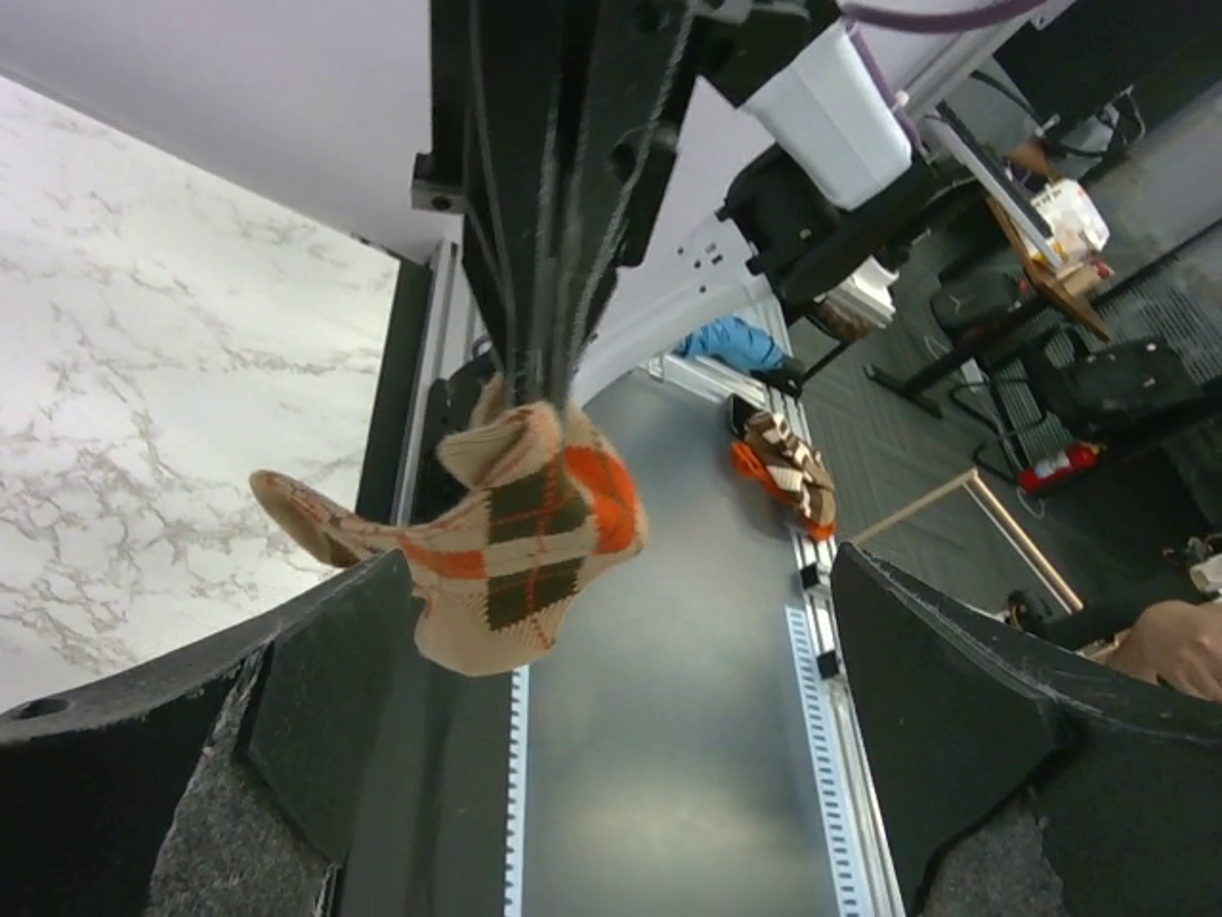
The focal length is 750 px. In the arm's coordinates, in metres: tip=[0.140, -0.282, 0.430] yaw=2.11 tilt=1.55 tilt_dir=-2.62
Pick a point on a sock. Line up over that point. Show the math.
Sock: at (510, 532)
Spot straight below the gripper: (205, 871)
Gap right in the image ≈ -0.001 m
Gap up in the image ≈ 0.029 m
Image right, in the arm's axes = (cos(yaw), sin(yaw)) = (cos(2.11), sin(2.11)) = (-0.513, 0.858)
Image up, in the arm's axes = (-sin(yaw), cos(yaw)) = (-0.858, -0.513)
Move = gap right × image right + gap up × image up = -0.001 × (-0.513, 0.858) + 0.029 × (-0.858, -0.513) = (-0.024, -0.016) m
New position = tip + move = (0.140, -0.282) + (-0.024, -0.016) = (0.116, -0.298) m
Distance to move = √((-0.024)² + (-0.016)²) = 0.029 m
Lined up before moving (within 0.02 m)? 0.029 ≥ 0.02, so no
